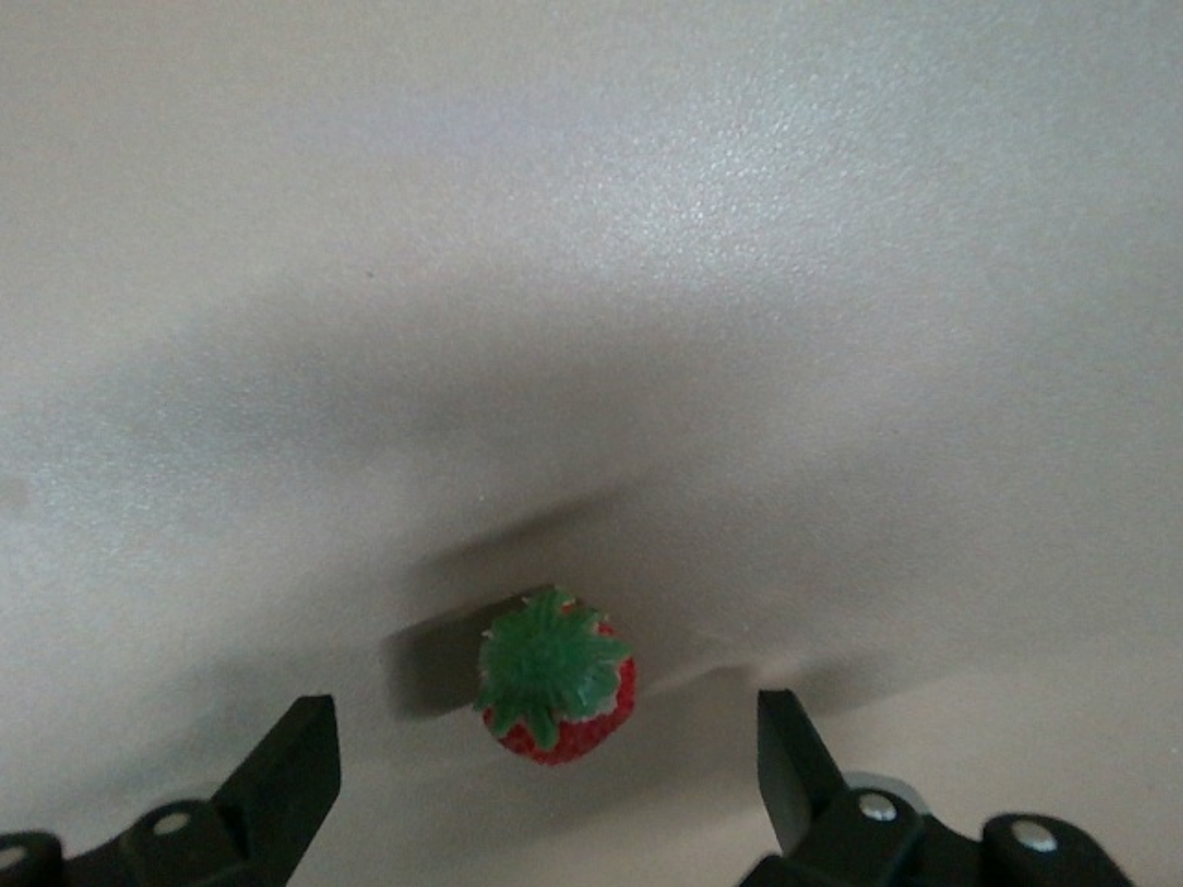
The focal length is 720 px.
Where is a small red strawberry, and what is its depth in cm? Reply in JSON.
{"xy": [557, 666], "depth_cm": 13.6}
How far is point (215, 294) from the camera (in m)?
0.143
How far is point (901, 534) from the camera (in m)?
0.152
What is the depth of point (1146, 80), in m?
0.133
